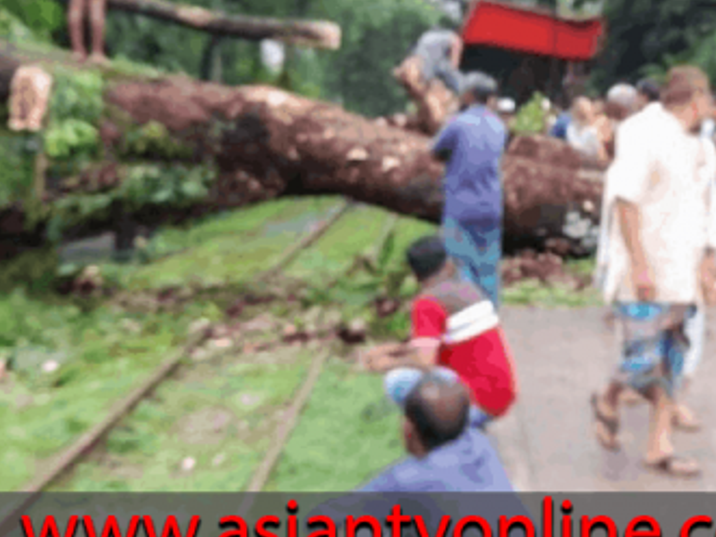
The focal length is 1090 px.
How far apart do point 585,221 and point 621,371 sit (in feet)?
18.4

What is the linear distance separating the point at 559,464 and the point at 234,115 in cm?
555

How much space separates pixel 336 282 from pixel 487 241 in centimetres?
446

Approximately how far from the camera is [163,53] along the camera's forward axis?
1826 centimetres

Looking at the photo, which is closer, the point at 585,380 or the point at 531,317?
the point at 585,380

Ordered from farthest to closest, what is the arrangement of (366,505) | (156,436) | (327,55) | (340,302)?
(327,55) → (340,302) → (156,436) → (366,505)

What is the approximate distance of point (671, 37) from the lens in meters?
15.7

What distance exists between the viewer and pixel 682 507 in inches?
184

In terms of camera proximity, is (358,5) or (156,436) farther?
(358,5)

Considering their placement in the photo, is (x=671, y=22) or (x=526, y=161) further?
(x=671, y=22)

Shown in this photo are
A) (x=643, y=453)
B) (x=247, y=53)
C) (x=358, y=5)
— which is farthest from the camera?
(x=358, y=5)

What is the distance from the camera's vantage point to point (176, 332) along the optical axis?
9344mm

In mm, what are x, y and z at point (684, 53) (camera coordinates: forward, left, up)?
(15509, -4779, 3161)

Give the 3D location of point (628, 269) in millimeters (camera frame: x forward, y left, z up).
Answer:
(4902, -1236, -7)

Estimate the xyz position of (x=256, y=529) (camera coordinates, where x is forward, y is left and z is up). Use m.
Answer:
(4.99, 0.44, -1.15)

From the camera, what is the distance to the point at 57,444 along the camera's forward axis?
6.48m

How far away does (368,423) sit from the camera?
6.65 m

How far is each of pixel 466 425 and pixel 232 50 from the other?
20.0 metres

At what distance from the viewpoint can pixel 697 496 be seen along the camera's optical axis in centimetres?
480

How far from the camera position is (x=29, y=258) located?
10534 mm

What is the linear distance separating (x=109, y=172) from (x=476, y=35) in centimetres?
1365

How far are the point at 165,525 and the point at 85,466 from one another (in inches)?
40.8

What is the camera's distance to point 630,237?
4.78 m
